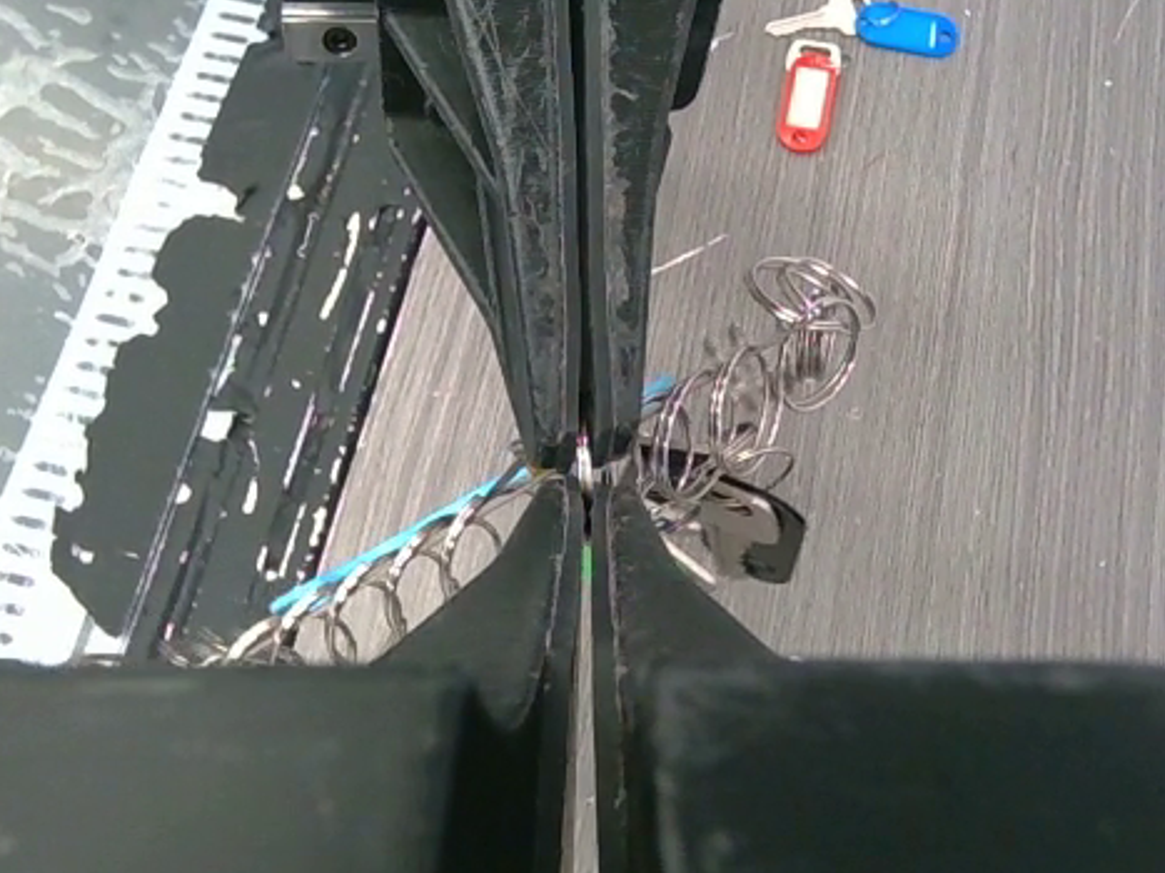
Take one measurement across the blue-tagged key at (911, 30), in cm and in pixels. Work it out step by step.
Real span ≈ 4.7 cm
Opposite edges: (860, 19), (957, 40)
Apparent span = √((957 − 860)² + (40 − 19)²) = 99 px
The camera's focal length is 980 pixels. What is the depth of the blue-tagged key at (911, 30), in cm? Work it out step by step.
Distance from the camera = focal length × real span / apparent span = 980 × 4.7 / 99 = 46.5 cm
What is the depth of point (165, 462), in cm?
39.3
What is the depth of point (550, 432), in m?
0.137
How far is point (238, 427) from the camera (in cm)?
39.9
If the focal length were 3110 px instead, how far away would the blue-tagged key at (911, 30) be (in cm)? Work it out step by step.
Distance from the camera = focal length × real span / apparent span = 3110 × 4.7 / 99 = 147.6 cm
